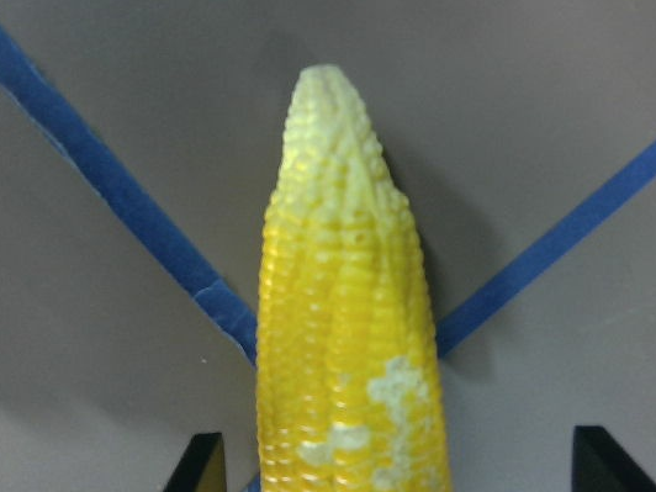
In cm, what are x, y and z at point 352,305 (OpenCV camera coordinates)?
(0.5, 1.3, 12.6)

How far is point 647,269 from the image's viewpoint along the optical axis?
185 millimetres

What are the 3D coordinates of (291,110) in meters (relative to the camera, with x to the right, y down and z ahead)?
(-0.009, -0.033, 0.138)

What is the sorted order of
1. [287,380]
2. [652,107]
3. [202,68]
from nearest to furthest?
[287,380] < [202,68] < [652,107]

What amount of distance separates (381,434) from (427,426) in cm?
1.3

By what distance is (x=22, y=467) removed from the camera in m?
0.16

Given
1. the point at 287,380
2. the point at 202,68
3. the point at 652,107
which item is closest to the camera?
the point at 287,380

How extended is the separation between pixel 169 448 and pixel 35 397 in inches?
1.53

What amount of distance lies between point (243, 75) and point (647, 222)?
0.444ft

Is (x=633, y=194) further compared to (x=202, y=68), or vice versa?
(x=633, y=194)

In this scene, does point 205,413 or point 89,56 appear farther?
point 205,413

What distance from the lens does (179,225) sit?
0.16 meters

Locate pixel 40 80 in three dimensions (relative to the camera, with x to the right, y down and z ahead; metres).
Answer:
(-0.072, -0.042, 0.146)

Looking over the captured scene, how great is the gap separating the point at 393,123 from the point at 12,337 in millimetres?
119

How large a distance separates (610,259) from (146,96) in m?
0.15

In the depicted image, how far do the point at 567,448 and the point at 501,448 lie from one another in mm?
25

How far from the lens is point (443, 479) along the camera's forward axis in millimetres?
141

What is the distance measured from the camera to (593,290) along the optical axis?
18.3 centimetres

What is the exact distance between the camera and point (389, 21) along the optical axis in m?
0.16

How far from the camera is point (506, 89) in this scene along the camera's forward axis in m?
0.17

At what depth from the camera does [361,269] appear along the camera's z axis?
12.7 centimetres

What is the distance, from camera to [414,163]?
0.17m
